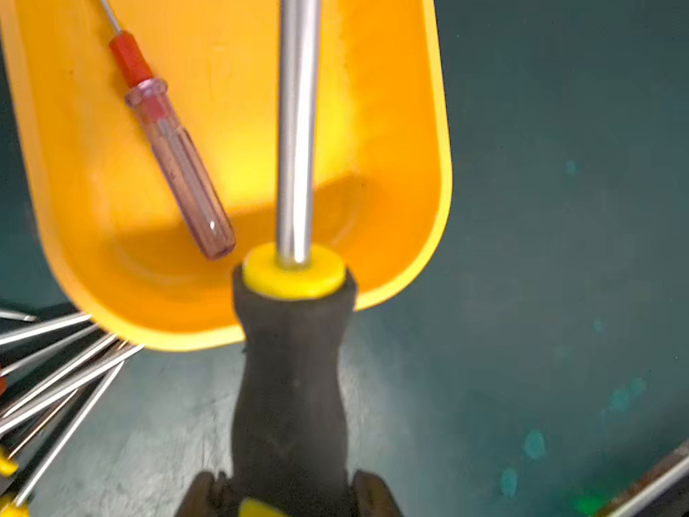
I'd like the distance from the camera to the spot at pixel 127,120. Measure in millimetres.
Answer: 205
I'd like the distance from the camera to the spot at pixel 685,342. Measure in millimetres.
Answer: 378
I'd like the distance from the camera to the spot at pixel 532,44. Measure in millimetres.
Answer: 302
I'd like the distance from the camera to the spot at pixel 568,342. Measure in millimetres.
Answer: 332
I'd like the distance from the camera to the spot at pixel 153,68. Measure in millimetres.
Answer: 209
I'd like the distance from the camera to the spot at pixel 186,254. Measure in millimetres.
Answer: 222
